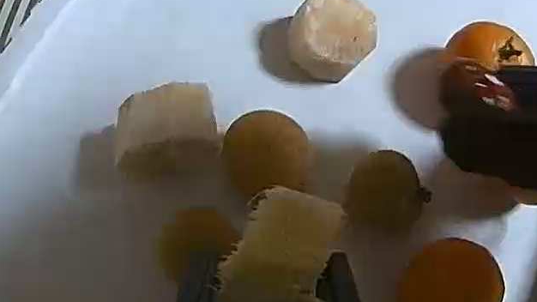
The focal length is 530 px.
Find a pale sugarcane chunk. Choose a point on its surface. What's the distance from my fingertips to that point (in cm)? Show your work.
Where the fingertips would meet: at (267, 269), depth ~ 13.1 cm
Pale sugarcane chunk: at (279, 255), depth ~ 10.4 cm
Forward = object depth - fingertip depth = 10.4 - 13.1 = -2.7 cm
Right of the fingertips ~ 0.2 cm
Down from the fingertips ~ -1.0 cm
Distance = sqrt(forward**2 + right**2 + down**2) = sqrt((-2.7)**2 + 0.2**2 + (-1.0)**2) = 2.9 cm
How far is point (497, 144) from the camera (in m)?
0.119
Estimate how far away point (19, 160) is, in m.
0.162
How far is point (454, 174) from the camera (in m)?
0.179
